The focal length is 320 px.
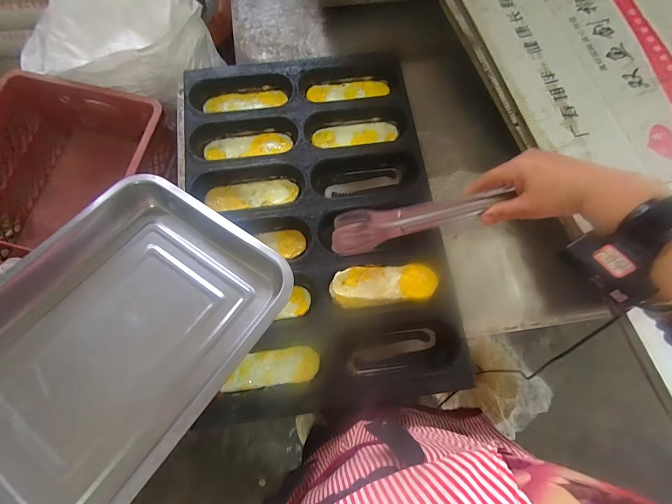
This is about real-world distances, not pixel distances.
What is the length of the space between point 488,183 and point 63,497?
0.523 m

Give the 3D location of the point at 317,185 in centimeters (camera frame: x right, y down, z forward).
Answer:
(-3.4, -11.9, 57.8)

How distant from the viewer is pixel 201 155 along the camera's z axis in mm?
575

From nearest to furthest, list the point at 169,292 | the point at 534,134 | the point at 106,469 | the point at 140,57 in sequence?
the point at 106,469
the point at 169,292
the point at 534,134
the point at 140,57

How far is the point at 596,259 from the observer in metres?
0.297

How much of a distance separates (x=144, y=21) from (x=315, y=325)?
0.737m

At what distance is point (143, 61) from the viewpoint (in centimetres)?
61.0

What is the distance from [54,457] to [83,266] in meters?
0.198

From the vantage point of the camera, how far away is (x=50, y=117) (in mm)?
721

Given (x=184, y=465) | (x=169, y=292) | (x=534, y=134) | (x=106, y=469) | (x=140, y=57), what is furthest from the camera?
(x=184, y=465)

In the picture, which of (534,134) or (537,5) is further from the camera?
(537,5)

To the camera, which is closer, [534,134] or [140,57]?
[534,134]

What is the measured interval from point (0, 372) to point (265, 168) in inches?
17.13

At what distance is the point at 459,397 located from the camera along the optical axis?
0.986 m

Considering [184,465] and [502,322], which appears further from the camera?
[184,465]

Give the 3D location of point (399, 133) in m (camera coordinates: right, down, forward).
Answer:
(0.115, -0.217, 0.596)

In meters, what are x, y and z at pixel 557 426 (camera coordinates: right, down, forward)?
(0.876, 0.693, 1.318)

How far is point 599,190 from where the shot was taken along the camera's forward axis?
0.991ft

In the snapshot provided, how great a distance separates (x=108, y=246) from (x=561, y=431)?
1.643m

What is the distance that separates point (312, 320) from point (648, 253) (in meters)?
0.395

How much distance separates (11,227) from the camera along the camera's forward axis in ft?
2.277

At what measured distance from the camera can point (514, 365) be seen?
0.964 m

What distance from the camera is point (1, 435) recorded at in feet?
0.980
